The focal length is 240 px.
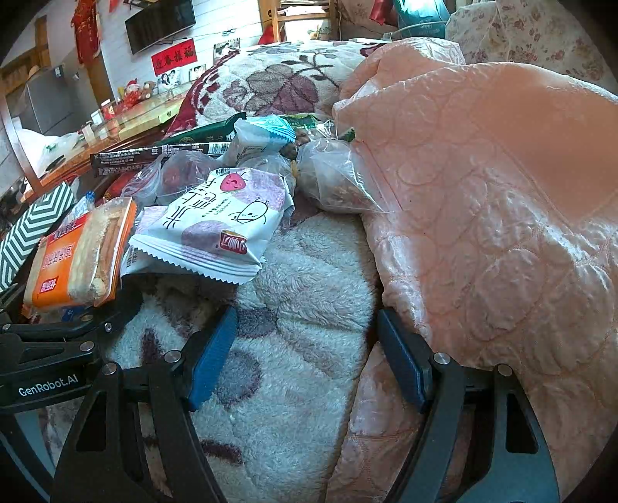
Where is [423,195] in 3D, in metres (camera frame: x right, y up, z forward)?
(0.072, 0.035, 0.132)

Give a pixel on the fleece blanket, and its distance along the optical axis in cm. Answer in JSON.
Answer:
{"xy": [301, 271], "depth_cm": 12.6}

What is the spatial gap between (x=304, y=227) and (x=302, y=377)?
91 millimetres

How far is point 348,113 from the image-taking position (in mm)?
189

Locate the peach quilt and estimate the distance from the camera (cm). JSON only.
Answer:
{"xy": [483, 201], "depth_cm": 8.8}

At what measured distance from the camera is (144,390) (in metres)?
0.06

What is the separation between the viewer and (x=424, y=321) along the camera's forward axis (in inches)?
3.70

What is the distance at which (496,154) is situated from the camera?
0.09m

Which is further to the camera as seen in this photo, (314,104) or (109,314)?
(314,104)

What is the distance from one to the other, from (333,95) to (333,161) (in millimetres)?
270

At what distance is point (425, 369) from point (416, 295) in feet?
0.14

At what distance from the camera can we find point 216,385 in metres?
0.09

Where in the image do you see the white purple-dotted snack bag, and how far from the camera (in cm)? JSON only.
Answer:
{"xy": [219, 228], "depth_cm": 8.8}

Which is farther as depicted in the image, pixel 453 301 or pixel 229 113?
pixel 229 113

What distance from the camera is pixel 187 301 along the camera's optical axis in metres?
0.11

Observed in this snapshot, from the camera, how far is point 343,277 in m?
0.13

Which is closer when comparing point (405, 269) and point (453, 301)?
point (453, 301)

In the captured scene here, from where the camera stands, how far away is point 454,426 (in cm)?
4.2

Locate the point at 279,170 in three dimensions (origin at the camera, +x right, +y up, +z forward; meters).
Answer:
(-0.017, 0.053, 0.145)

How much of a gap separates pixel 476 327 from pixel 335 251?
0.09 metres
